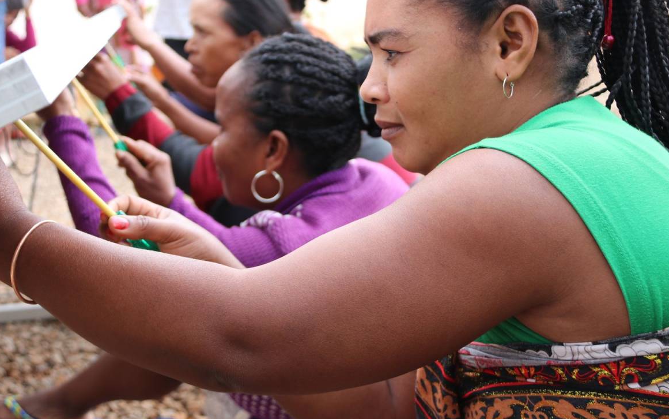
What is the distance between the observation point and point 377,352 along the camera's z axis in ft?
3.46

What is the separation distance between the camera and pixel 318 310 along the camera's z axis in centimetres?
103

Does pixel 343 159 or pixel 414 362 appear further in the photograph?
pixel 343 159

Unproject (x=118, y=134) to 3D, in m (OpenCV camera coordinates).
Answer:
(-0.76, -0.26, 3.08)

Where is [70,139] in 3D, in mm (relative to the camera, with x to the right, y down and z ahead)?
(-629, -167, 2080)

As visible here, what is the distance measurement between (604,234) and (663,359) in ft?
0.62

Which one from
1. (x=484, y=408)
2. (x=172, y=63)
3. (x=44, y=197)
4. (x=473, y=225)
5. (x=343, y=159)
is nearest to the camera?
(x=473, y=225)

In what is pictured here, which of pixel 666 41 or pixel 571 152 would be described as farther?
pixel 666 41

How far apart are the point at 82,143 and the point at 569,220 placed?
1.36 meters

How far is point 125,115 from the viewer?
2810mm

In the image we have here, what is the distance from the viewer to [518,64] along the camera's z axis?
1246 mm

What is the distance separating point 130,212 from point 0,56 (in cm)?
440

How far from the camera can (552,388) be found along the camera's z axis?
3.98 feet

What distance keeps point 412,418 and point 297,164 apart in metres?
0.91

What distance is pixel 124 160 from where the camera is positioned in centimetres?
230

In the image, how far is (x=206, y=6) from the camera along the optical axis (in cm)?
338

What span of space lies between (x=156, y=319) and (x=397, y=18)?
57 cm

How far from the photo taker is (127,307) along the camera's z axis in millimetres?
1027

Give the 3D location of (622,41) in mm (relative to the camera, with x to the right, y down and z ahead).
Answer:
(457, -266, 1397)

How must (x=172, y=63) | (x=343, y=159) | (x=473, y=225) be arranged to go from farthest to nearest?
(x=172, y=63) > (x=343, y=159) > (x=473, y=225)

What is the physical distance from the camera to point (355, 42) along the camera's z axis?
11421 mm

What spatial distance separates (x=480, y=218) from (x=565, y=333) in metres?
0.24

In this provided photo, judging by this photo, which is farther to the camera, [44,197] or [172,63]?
[44,197]
